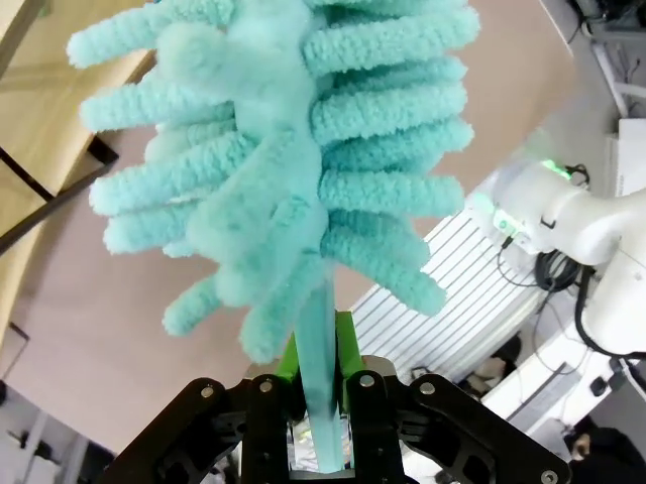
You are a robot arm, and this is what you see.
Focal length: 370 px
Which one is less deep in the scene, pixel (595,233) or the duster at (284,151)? duster at (284,151)
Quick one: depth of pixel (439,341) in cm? 81.7
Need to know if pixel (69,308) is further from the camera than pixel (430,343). No
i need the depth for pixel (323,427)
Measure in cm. 12.2
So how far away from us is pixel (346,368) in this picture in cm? 11.6
